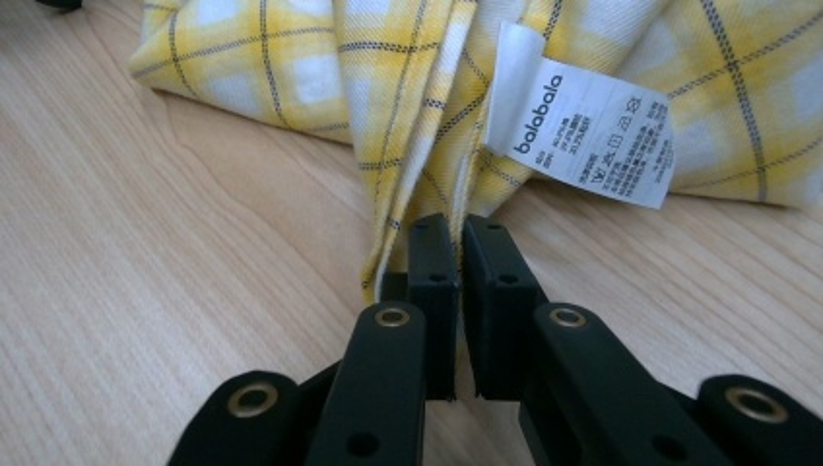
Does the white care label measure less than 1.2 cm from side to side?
No
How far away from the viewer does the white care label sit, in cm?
Approx. 11.2 cm
